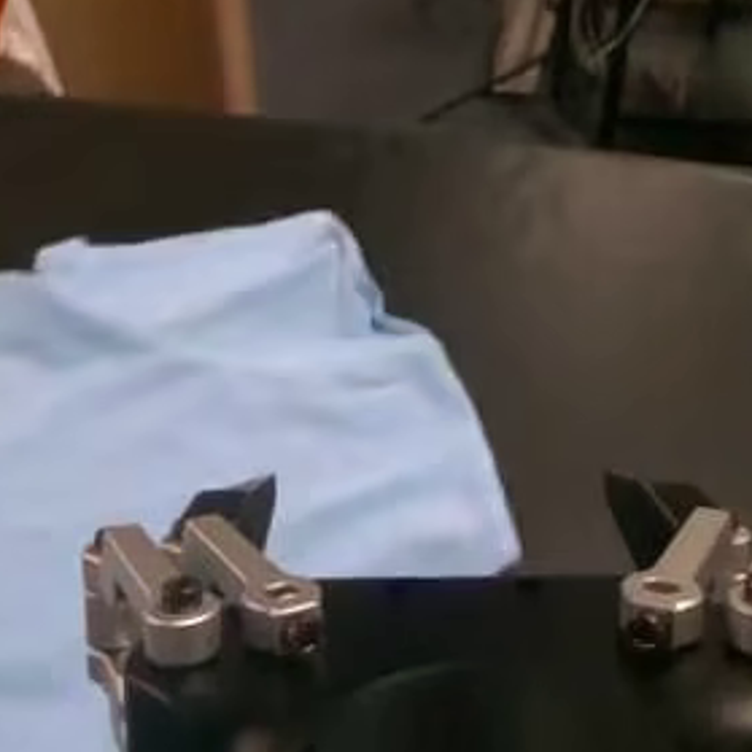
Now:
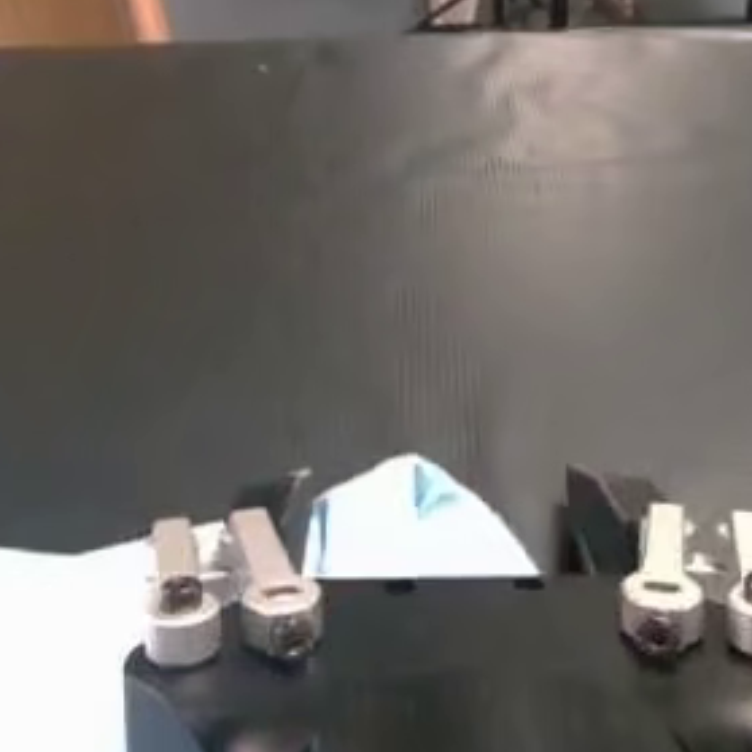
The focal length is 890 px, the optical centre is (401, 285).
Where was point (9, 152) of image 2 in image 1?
[151, 195]
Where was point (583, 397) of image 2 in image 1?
[538, 428]
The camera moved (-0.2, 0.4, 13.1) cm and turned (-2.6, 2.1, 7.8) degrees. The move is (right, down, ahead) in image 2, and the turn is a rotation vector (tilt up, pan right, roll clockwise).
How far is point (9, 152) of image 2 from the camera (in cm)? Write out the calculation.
Match in image 1: (151, 195)
Lens distortion: small
With the camera's turn undone = (151, 195) rotated by (2.6, -2.1, -7.8) degrees = (101, 191)
Parallax in x = 101 - 9 = 92 px
Pixels from centre = 101 - 401 = -300 px
Depth = (focal length * move right - pixels from centre * move ahead) / parallax = (890 * (-0.2) - (-300) * 13.1) / 92 = (-178 - (-3930)) / 92 = 3752 / 92 = 40.8 cm
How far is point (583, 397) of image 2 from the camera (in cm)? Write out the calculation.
Match in image 1: (538, 428)
Lens distortion: small
With the camera's turn undone = (538, 428) rotated by (2.6, -2.1, -7.8) degrees = (519, 369)
Parallax in x = 519 - 583 = -64 px
Pixels from centre = 519 - 401 = 118 px
Depth = (focal length * move right - pixels from centre * move ahead) / parallax = (890 * (-0.2) - 118 * 13.1) / (-64) = (-178 - 1545.8) / (-64) = -1723.8 / (-64) = 26.9 cm
